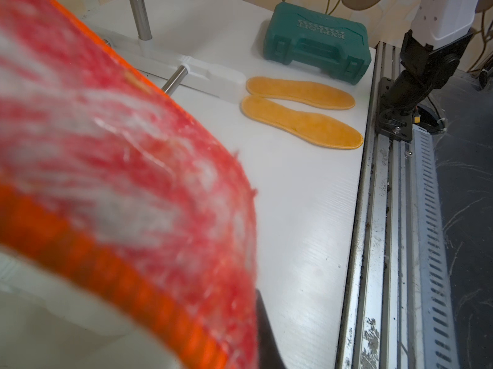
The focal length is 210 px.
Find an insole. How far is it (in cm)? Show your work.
Pixel: (315, 127)
Edges: (241, 103), (362, 143)
Size in the image = √((362 - 241)² + (143 - 103)²) = 127 px
True size ≈ 23.8 cm
Distance = focal length × true size / size in the image = 210 × 23.8 / 127 = 39.4 cm
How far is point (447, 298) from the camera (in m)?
0.265
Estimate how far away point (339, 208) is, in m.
0.314
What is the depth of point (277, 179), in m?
0.323
